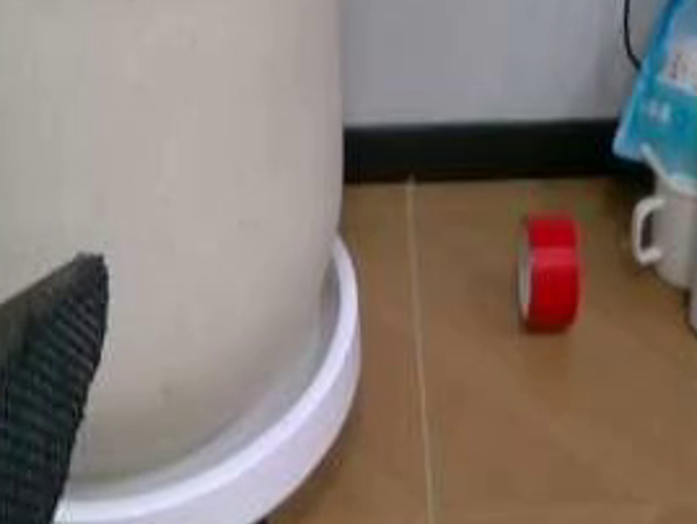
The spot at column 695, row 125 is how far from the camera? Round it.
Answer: 88 centimetres.
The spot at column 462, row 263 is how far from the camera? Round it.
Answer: 99 centimetres.
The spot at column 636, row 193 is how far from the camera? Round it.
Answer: 107 centimetres.
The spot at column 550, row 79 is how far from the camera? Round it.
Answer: 106 centimetres.
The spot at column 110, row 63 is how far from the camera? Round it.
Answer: 48 centimetres.
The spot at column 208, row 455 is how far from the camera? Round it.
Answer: 64 centimetres.
